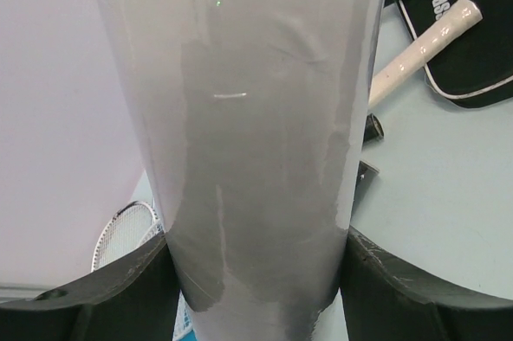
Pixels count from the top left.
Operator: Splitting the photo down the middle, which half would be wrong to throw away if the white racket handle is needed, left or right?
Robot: right
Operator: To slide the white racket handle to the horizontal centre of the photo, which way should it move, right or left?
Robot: left
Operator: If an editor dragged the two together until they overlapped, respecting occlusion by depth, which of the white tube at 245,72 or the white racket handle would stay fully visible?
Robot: the white tube
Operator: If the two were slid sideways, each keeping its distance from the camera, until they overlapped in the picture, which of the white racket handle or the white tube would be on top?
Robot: the white tube
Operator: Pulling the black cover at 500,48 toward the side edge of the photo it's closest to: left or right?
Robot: right
